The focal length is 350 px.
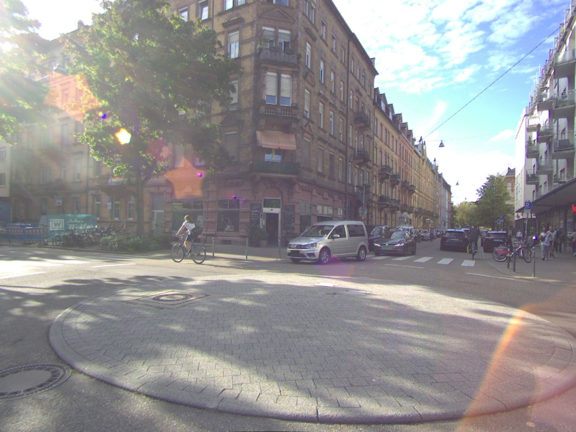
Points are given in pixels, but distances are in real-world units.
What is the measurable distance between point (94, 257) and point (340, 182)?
75.3ft

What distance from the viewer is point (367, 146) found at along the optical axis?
40899mm

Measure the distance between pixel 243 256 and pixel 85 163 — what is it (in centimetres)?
2320

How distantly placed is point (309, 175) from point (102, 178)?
18.2 metres

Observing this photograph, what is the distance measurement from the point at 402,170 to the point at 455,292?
5546 centimetres

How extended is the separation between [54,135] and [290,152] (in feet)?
85.1

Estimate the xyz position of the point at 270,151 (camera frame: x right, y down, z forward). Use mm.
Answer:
(-1145, -4120, 23648)

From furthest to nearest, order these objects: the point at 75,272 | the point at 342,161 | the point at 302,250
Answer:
the point at 342,161 > the point at 302,250 > the point at 75,272

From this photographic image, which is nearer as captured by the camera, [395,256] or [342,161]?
[395,256]

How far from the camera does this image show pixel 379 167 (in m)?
45.7

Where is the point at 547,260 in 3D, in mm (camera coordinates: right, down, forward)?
(12217, 2006, 17283)

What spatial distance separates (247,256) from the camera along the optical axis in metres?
16.3

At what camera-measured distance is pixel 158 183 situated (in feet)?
89.3

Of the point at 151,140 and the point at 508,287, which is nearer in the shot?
the point at 508,287

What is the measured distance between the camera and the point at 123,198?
95.8 ft

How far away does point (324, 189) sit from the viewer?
29184 millimetres

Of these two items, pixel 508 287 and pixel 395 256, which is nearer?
pixel 508 287

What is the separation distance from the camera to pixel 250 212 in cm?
2301

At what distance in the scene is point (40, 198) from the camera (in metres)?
35.8

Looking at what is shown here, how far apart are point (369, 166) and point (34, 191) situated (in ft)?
120

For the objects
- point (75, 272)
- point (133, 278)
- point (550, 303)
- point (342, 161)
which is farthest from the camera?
point (342, 161)

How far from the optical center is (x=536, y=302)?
7241 mm

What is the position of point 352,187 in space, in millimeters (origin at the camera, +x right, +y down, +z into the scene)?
(6563, -2835, 36296)
